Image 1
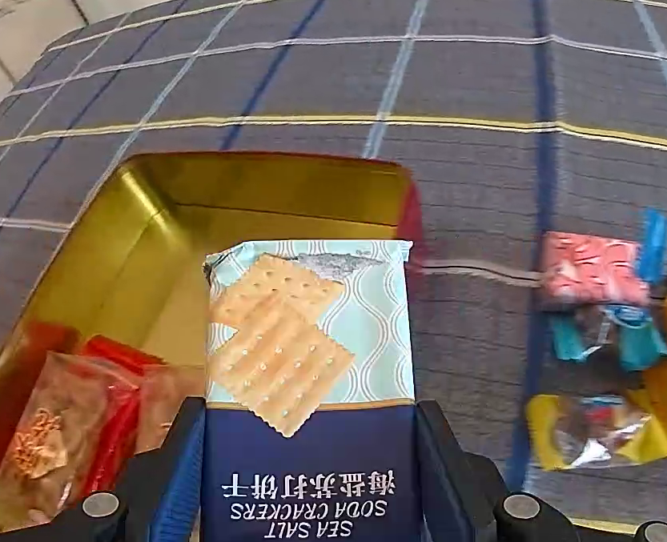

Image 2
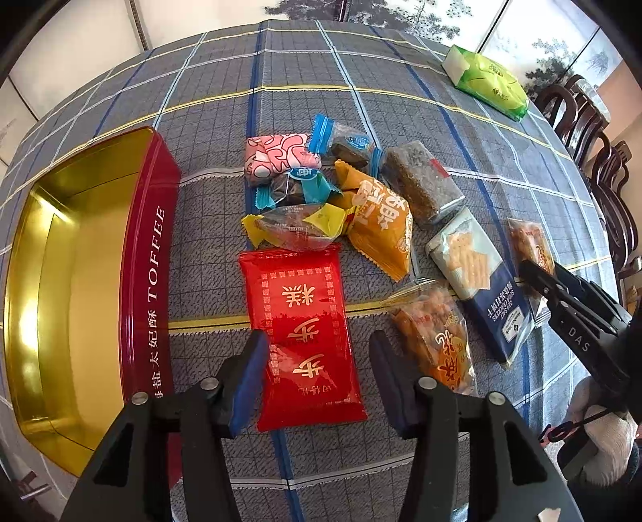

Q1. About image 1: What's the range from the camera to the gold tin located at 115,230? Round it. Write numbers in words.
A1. twenty-seven centimetres

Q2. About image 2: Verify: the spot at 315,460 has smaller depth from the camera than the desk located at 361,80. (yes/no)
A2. yes

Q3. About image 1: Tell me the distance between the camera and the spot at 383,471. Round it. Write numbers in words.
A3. ten centimetres

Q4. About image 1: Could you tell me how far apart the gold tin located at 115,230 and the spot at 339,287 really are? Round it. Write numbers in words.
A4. nineteen centimetres

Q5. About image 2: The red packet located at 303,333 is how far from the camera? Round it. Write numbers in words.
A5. thirteen centimetres

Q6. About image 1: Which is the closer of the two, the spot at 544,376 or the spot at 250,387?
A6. the spot at 250,387

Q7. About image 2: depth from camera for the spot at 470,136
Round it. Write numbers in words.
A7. twenty-one centimetres

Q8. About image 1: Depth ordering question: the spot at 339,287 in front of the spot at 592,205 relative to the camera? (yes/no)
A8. yes

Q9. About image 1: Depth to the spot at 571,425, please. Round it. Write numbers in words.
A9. sixteen centimetres

